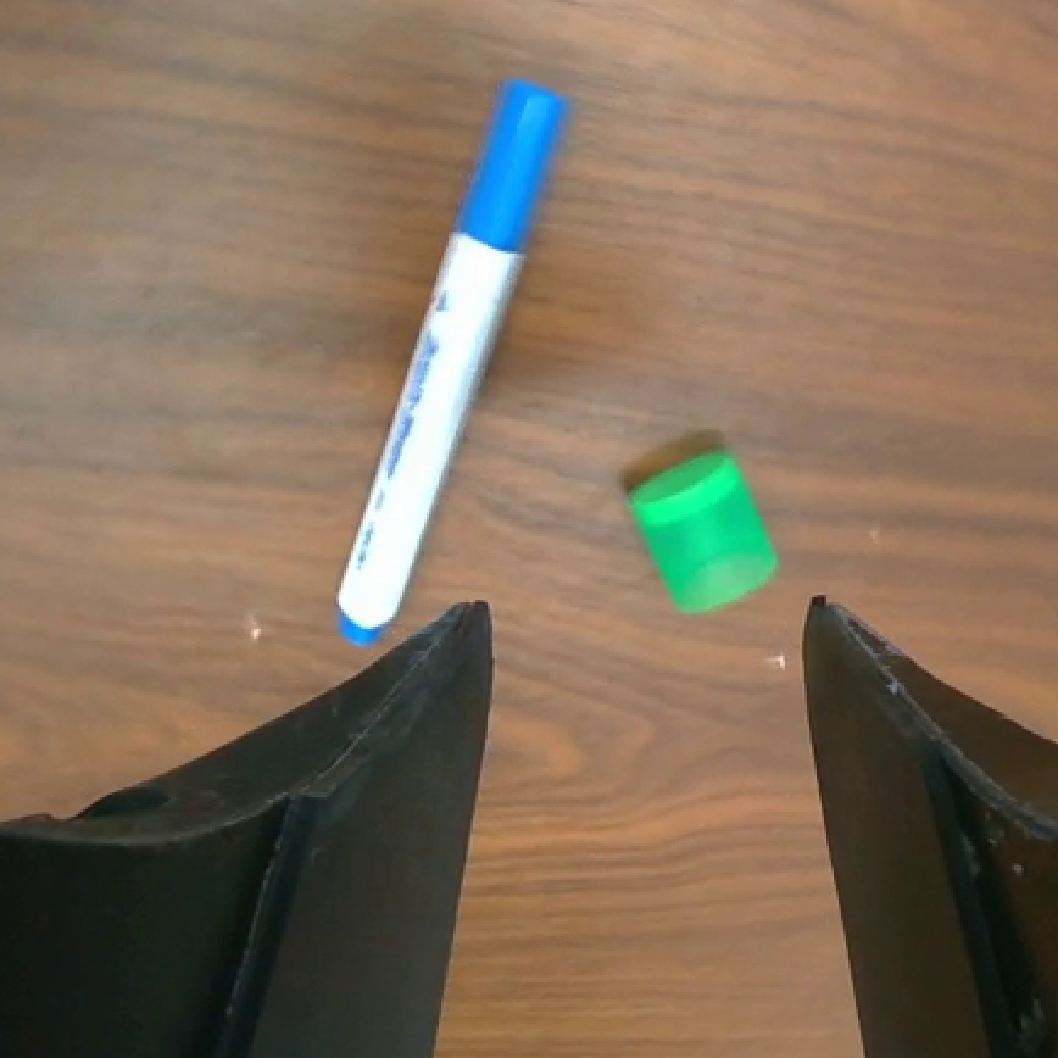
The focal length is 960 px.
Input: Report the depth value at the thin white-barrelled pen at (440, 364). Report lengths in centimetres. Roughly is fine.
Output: around 19 cm
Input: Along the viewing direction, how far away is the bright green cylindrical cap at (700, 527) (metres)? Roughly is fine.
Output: around 0.21 m
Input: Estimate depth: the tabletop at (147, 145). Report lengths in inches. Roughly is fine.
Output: around 7 in
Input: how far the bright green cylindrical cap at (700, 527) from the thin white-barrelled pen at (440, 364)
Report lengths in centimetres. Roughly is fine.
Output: around 7 cm
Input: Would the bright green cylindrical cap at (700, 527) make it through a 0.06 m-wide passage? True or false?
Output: true
